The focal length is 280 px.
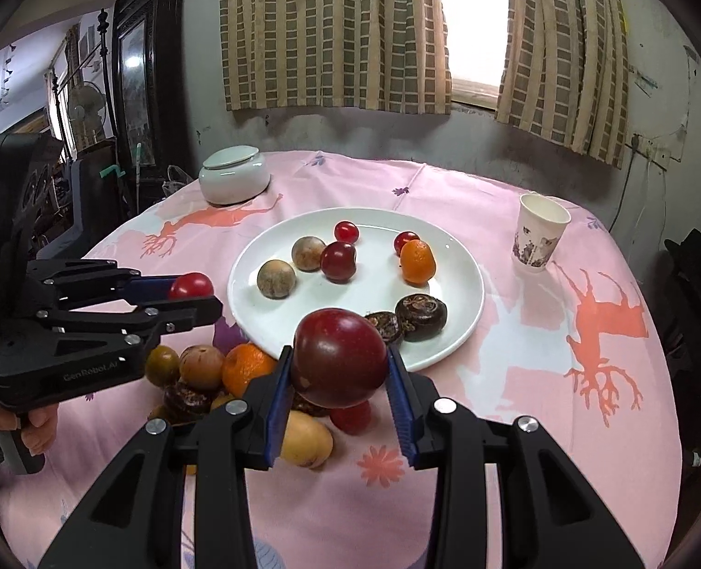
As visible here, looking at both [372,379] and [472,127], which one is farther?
[472,127]

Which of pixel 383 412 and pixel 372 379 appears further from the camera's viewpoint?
pixel 383 412

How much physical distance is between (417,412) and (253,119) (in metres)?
1.352

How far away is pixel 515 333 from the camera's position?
0.248 m

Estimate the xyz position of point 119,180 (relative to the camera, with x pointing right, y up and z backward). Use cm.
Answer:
(-136.6, 61.8, -118.6)

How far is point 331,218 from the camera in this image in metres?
0.371

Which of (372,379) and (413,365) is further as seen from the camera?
(413,365)

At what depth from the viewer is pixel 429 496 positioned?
5.84 inches

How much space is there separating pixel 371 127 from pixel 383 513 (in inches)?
43.03

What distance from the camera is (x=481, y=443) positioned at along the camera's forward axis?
5.7 centimetres

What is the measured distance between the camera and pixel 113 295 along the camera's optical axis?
0.133 meters

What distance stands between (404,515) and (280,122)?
50.50 inches

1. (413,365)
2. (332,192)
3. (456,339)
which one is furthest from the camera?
(332,192)

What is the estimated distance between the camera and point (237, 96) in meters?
0.951

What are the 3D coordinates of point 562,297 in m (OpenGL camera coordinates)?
(0.257, -0.017, -0.273)

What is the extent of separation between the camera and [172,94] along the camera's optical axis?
0.973 m

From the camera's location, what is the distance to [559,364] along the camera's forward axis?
210 millimetres

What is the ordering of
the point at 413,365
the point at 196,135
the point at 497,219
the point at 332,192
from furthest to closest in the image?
the point at 196,135
the point at 332,192
the point at 497,219
the point at 413,365

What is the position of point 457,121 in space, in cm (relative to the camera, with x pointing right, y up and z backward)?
(37.0, 55.7, -81.0)

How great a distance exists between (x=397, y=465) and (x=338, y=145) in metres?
1.104

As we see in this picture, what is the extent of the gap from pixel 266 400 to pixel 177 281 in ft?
0.390

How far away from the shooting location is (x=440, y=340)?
23.2cm

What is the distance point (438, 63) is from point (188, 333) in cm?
96.5
